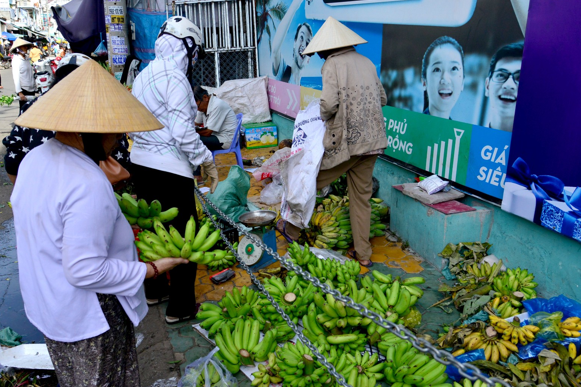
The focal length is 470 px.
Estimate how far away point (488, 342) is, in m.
3.223
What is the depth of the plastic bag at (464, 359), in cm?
317.8
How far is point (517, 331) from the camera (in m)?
3.219
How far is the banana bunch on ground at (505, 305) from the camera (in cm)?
365.2
